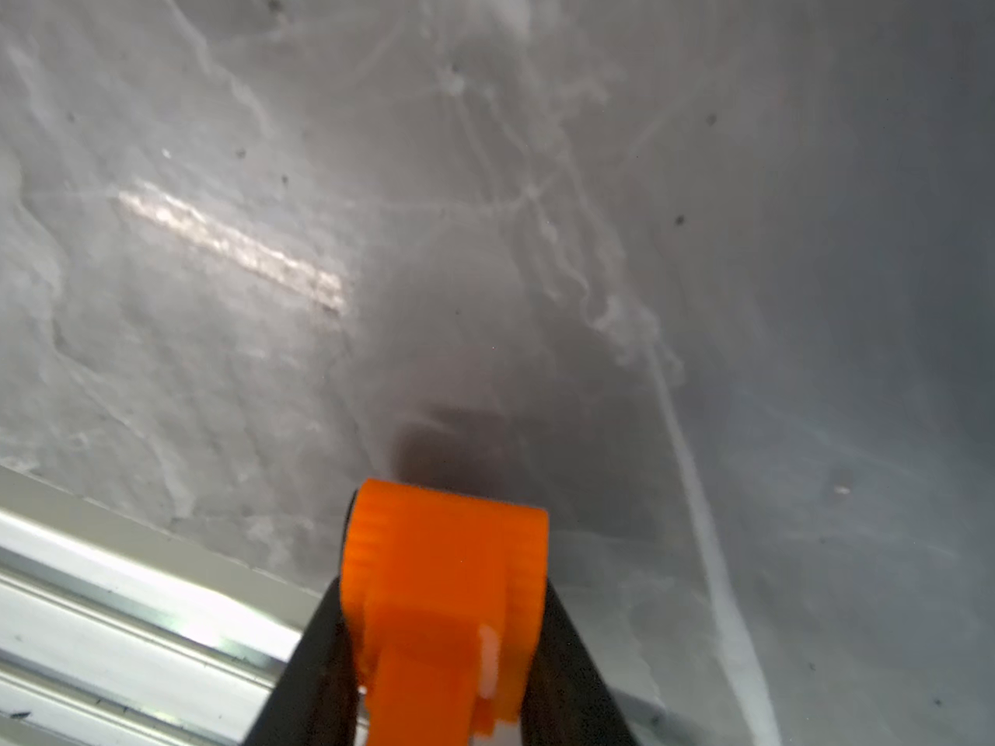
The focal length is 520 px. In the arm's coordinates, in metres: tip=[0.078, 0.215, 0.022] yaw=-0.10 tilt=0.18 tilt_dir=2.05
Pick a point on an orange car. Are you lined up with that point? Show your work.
Orange car: pixel (437, 549)
Spot straight below the gripper: (432, 597)
Gap right in the image: about 0.002 m
Gap up in the image: about 0.021 m
Image right, in the arm's axes = (cos(yaw), sin(yaw)) = (cos(-0.10), sin(-0.10)) = (0.995, -0.100)
Image up, in the arm's axes = (-sin(yaw), cos(yaw)) = (0.100, 0.995)
Move = gap right * image right + gap up * image up = 0.002 * (0.995, -0.100) + 0.021 * (0.100, 0.995) = (0.004, 0.021) m
Goal = tip + move = (0.078, 0.215) + (0.004, 0.021) = (0.082, 0.236) m
Distance to move = sqrt(0.004^2 + 0.021^2) = 0.021 m
Lined up (within 0.02 m)? 0.021 >= 0.02, so no
